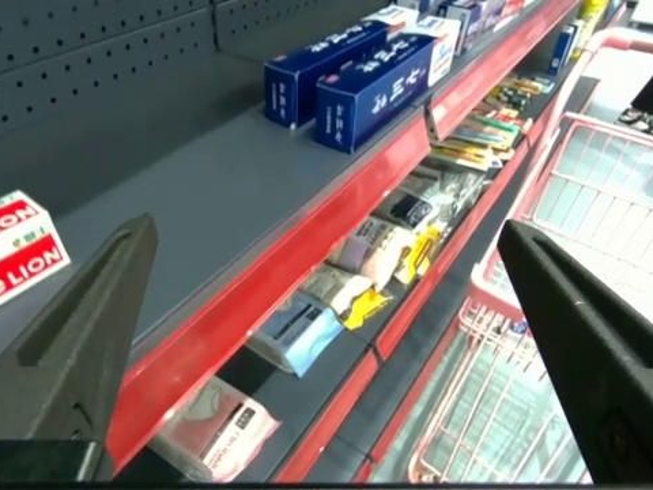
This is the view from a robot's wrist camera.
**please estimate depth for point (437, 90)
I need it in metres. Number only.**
0.488

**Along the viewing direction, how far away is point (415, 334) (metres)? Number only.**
1.255

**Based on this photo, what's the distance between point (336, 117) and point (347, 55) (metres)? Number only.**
0.107

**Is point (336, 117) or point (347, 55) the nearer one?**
point (336, 117)

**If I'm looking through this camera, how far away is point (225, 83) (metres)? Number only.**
0.518

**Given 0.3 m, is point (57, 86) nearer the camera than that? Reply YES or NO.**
NO

